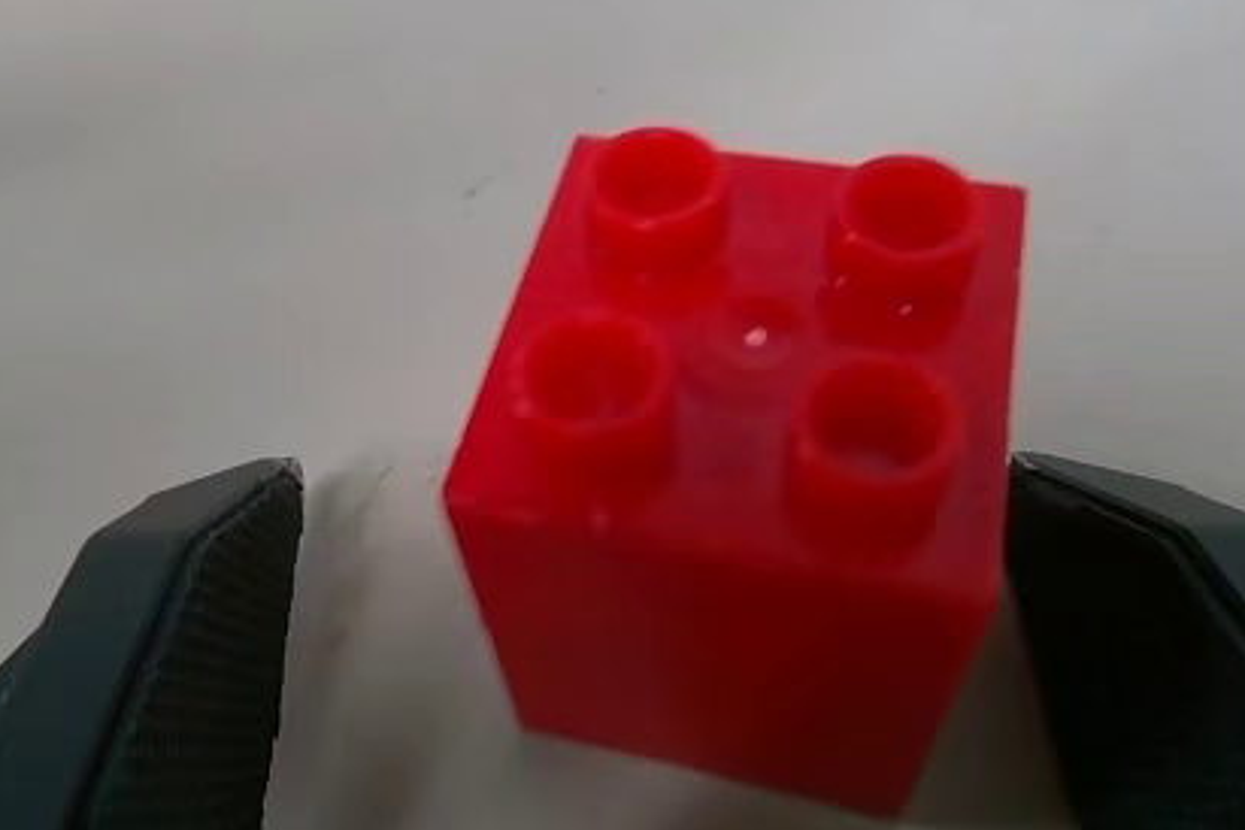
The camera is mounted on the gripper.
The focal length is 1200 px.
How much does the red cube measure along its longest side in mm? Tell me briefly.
The longest side of the red cube is approximately 46 millimeters.
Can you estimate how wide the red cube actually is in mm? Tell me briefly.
Measured across, the red cube comes to 32 millimeters.
